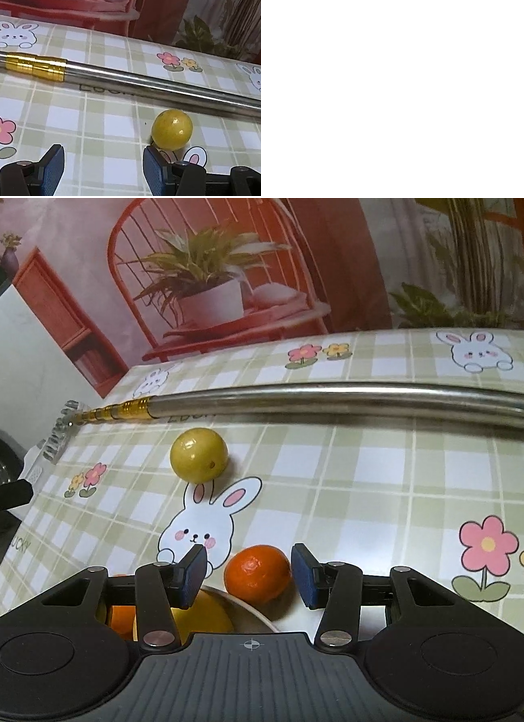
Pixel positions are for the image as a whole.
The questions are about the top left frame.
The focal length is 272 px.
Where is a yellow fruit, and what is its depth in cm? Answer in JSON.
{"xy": [171, 134], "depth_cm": 26.8}
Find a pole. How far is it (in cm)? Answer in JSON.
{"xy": [180, 92], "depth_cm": 33.8}
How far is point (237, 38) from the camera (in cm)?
66.7
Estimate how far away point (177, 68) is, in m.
0.420
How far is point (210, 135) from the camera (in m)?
0.321
